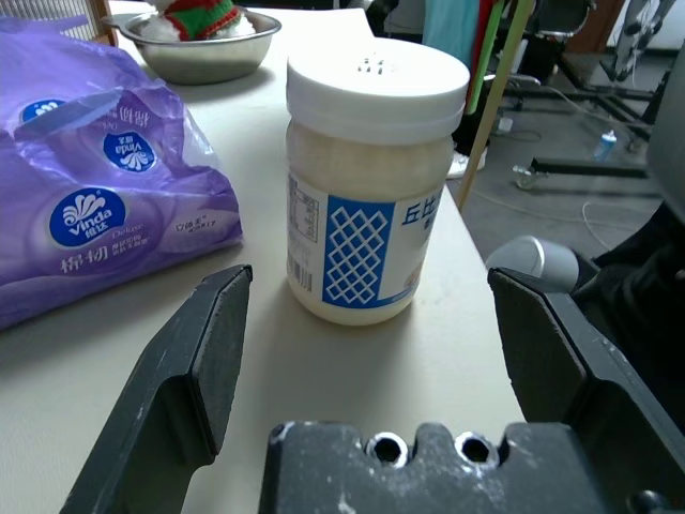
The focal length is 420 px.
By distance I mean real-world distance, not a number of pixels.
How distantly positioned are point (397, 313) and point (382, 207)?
0.057 meters

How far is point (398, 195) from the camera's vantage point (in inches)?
5.38

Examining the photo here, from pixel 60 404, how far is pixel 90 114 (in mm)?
103

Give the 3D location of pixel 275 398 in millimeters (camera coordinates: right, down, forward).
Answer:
(-24, 49, 153)

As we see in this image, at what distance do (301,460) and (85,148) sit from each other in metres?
0.143

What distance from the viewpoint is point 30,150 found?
0.444 ft

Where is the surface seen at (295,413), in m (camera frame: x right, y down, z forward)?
(-0.017, 0.053, 0.149)

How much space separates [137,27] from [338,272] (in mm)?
354

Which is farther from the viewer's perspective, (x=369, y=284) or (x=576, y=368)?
(x=369, y=284)

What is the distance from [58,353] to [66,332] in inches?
0.41

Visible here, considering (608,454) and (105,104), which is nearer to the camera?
(608,454)

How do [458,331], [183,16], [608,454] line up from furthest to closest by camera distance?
[183,16], [458,331], [608,454]

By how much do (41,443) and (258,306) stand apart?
0.087 metres

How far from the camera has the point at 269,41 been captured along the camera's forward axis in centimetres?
40.2

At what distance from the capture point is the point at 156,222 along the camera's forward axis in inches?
6.65

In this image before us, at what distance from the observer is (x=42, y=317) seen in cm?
17.2

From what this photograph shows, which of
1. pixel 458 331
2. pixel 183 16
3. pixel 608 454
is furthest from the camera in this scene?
pixel 183 16

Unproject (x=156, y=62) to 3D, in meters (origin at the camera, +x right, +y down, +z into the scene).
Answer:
(-0.160, -0.170, 0.362)

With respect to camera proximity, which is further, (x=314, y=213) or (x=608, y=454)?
(x=314, y=213)

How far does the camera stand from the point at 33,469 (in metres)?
0.129

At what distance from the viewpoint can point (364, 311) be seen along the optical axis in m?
0.168

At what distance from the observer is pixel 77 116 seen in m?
0.149

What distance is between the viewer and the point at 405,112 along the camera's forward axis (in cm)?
12.3
